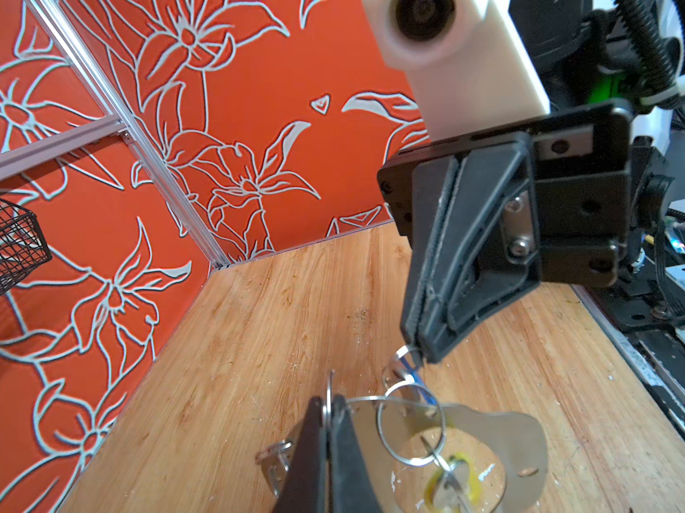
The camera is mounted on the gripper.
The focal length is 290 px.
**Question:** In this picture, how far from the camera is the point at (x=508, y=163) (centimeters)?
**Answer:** about 11.2 centimeters

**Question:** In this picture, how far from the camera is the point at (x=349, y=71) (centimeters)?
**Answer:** about 55.5 centimeters

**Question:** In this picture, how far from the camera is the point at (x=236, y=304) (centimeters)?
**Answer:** about 61.9 centimeters

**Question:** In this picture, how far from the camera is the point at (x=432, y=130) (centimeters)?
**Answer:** about 15.1 centimeters

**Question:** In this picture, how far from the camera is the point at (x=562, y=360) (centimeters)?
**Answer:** about 31.9 centimeters

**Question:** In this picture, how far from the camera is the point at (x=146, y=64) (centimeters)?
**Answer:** about 56.6 centimeters

